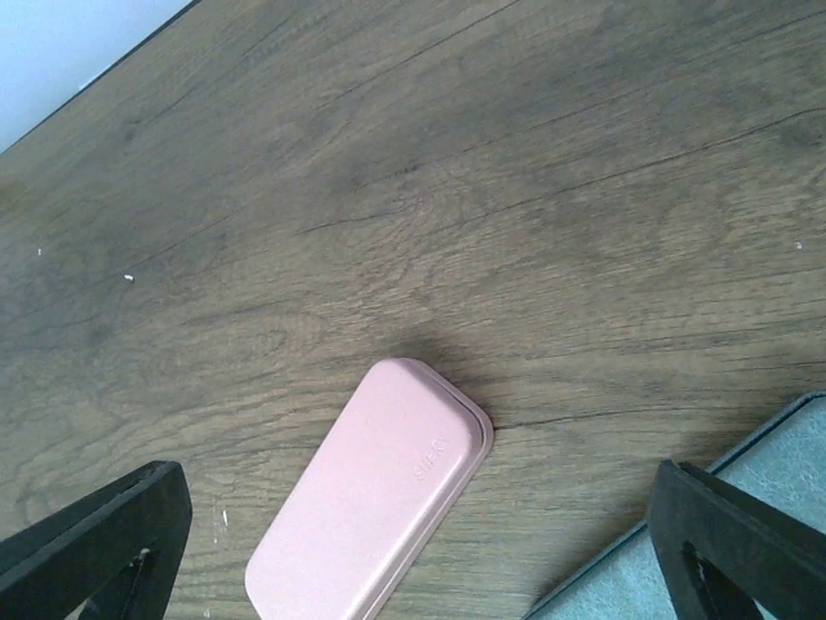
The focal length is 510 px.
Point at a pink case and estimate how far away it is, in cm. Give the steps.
Position in the image: (408, 442)
Edges: (307, 467), (423, 545)
Span in pixels = sqrt((423 - 307)^2 + (545 - 467)^2) = 140 px
Real span: about 7.2 cm
Depth = focal length * real span / span in pixels = 510 * 7.2 / 140 = 26.2 cm
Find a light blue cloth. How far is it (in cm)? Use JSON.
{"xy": [778, 465], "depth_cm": 16.5}
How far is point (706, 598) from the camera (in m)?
0.079
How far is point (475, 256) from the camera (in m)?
0.273
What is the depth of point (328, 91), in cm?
35.0
